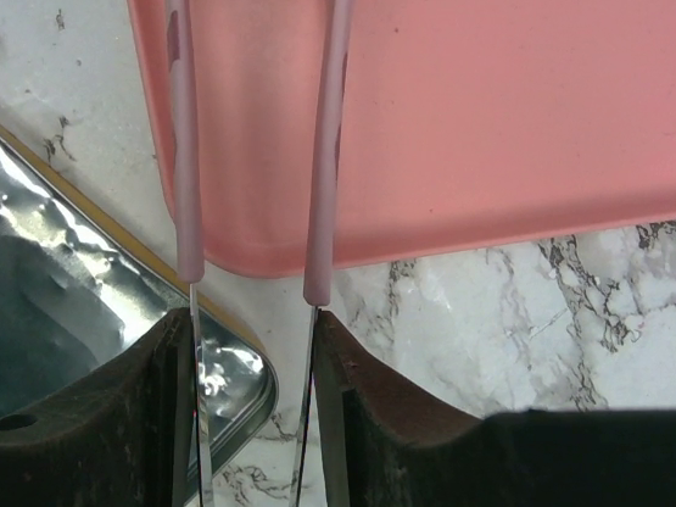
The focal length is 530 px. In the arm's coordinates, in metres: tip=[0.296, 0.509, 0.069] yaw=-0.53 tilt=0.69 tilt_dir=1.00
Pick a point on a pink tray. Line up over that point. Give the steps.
Pink tray: at (565, 95)
Spot straight below the gripper: (256, 279)
Error right in the image ≈ 0.107 m
Error up in the image ≈ 0.065 m
Image right, in the arm's axes = (cos(yaw), sin(yaw)) = (cos(-0.53), sin(-0.53)) = (0.863, -0.506)
Image up, in the arm's axes = (-sin(yaw), cos(yaw)) = (0.506, 0.863)
Move = error right × image right + error up × image up = 0.107 × (0.863, -0.506) + 0.065 × (0.506, 0.863) = (0.125, 0.002) m
Target = tip + move = (0.296, 0.509) + (0.125, 0.002) = (0.421, 0.511) m
Length of the move = √(0.125² + 0.002²) = 0.125 m
Lined up before the move (within 0.02 m)? 0.125 ≥ 0.02, so no
